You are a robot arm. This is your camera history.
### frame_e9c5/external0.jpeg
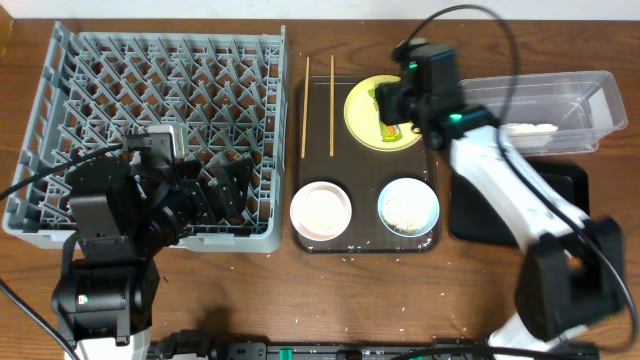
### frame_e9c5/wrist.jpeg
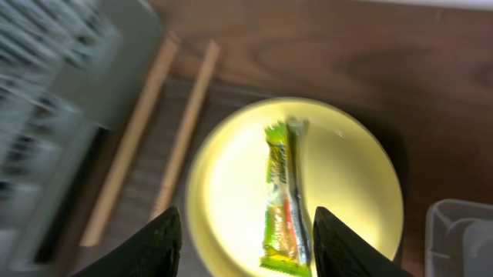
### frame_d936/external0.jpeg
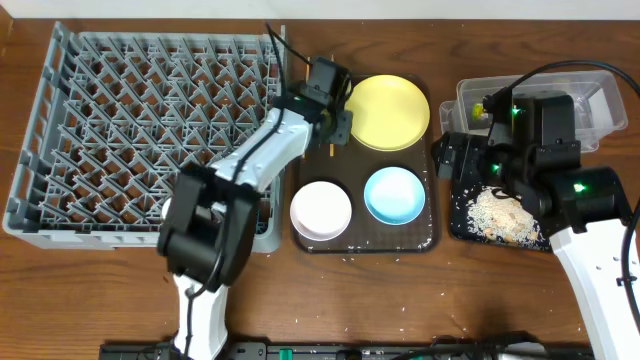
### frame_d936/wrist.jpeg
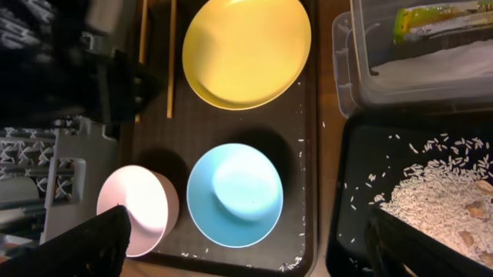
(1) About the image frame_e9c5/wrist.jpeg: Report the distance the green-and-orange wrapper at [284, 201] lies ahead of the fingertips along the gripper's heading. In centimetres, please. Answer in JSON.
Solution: {"value_cm": 12.0}
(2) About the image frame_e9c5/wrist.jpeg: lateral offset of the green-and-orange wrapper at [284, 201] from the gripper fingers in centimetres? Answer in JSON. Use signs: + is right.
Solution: {"right_cm": 3.8}
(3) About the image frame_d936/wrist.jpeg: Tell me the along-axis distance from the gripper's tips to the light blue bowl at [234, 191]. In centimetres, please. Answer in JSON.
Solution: {"value_cm": 20.4}
